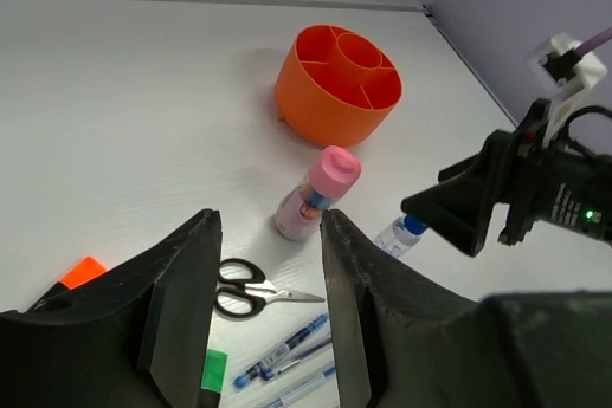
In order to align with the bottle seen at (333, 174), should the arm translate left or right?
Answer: right
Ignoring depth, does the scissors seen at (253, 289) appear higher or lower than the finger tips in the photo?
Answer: lower
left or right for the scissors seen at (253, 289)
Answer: left
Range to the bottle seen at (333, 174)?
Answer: 41.1 cm
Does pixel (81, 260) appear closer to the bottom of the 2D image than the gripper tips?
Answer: yes
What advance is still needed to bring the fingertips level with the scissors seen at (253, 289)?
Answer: 10.9 cm
